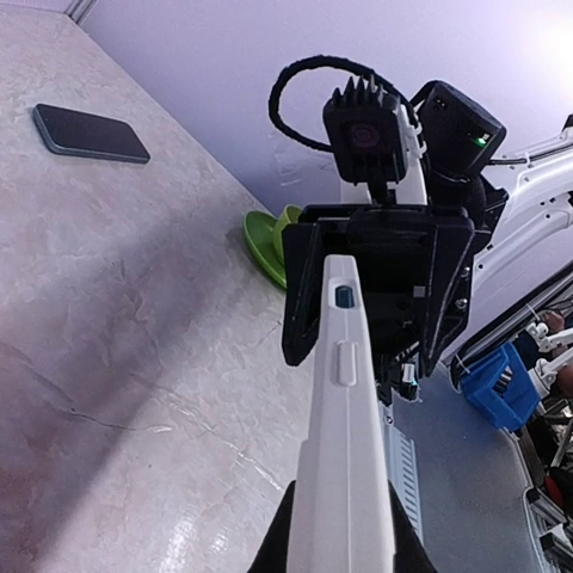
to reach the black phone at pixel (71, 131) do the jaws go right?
No.
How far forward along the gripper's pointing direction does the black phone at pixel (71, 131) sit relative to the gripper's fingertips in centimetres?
31.6
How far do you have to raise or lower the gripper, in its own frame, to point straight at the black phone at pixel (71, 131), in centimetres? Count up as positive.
7.5
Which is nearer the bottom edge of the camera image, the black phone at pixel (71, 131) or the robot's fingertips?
The robot's fingertips.
